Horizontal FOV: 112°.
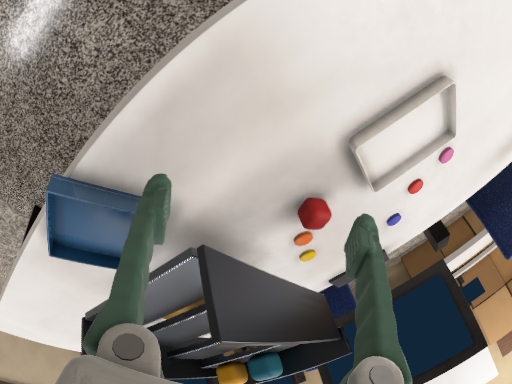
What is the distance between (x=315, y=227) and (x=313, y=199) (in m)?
0.051

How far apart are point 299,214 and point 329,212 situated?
0.181 feet

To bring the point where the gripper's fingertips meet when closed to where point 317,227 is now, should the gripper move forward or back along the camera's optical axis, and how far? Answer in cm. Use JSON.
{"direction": "forward", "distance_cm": 28.7}

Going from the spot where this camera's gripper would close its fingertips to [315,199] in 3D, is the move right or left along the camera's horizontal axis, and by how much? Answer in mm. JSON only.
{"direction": "right", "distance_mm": 102}

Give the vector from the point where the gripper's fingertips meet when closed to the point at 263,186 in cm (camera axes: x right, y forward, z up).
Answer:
(0.8, 24.7, 2.4)

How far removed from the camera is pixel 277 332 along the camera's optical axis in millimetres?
245

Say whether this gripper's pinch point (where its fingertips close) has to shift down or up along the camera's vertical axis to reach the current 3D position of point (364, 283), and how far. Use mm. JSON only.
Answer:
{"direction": "down", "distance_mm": 32}

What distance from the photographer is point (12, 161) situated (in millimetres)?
935

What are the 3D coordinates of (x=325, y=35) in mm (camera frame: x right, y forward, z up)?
(81, 261, 182)

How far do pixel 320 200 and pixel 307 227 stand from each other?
0.055 meters

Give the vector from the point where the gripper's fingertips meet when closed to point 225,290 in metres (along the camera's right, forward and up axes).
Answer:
(-0.031, 0.042, -0.071)

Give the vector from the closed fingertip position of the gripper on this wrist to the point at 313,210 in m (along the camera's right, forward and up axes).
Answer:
(0.095, 0.268, -0.016)

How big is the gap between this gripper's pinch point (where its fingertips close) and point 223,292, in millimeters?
87

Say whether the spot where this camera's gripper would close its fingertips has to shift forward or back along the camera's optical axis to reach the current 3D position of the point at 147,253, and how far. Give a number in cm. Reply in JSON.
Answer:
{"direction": "back", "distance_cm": 7.1}

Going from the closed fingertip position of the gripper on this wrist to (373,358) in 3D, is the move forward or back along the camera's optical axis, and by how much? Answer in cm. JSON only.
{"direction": "back", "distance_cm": 10.8}

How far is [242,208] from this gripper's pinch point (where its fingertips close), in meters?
0.277

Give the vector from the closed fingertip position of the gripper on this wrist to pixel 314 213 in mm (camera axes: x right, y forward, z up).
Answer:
(96, 266, -21)

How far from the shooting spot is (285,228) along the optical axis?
532 mm

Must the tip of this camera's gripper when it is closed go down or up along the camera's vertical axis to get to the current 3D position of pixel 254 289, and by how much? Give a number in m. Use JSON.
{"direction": "down", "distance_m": 0.086}

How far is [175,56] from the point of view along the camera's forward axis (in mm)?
243
